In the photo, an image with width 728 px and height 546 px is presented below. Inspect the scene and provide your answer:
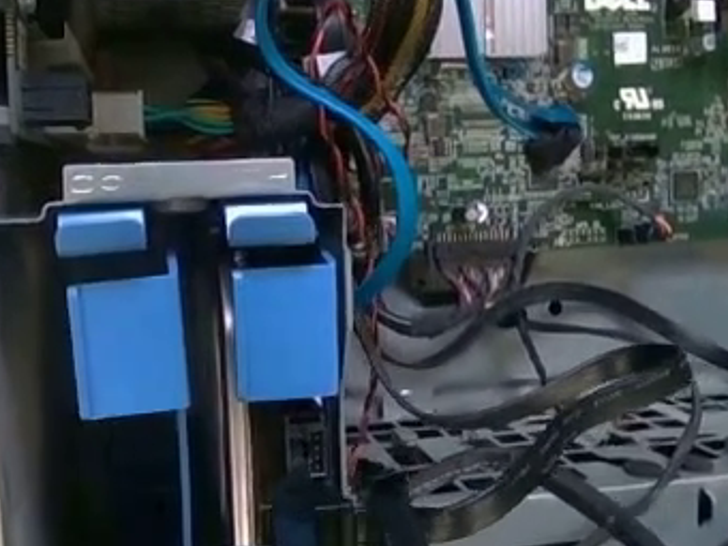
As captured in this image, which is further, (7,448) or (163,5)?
(163,5)

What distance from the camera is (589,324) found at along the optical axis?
1.136ft

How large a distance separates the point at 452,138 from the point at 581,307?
8.8 cm

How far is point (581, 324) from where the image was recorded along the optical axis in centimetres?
34.6

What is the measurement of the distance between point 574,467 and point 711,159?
145mm

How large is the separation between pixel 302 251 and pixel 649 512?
0.149 meters

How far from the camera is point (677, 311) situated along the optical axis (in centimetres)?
35.9

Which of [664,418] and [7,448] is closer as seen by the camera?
[7,448]

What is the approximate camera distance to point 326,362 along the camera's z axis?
0.549 ft

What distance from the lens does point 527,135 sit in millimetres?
320

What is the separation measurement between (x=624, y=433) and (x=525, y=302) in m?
0.057

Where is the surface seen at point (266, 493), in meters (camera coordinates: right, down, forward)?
(-0.020, 0.045, 0.172)

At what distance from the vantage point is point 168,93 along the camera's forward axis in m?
0.280

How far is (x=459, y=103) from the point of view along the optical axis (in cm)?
31.2

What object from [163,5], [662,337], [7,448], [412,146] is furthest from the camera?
[662,337]

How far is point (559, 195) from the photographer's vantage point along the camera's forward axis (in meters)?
0.322

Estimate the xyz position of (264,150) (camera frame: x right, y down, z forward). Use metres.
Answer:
(-0.029, -0.035, 0.241)

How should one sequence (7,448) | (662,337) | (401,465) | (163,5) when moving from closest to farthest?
(7,448) → (163,5) → (401,465) → (662,337)

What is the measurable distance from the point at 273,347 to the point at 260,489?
30mm

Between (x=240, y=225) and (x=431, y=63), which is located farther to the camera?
(x=431, y=63)

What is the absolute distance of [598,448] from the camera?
11.36 inches

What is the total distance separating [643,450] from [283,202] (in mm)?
174

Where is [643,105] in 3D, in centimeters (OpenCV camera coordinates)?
(10.5, -6.4, 33.3)
